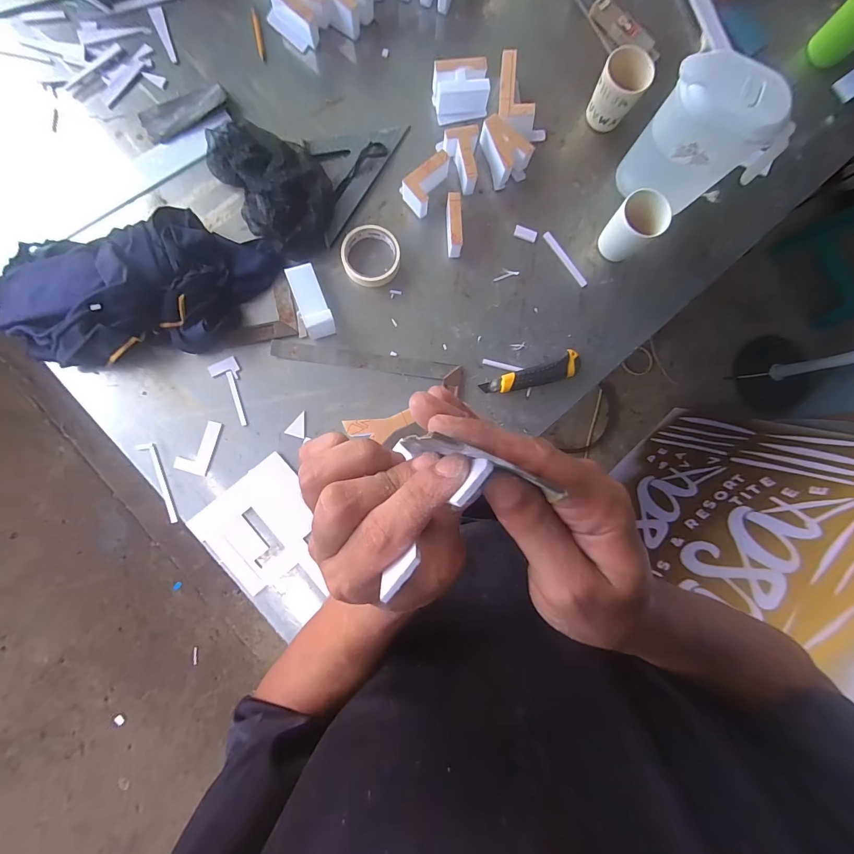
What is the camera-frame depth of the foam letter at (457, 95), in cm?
63.0
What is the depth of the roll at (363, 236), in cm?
60.8
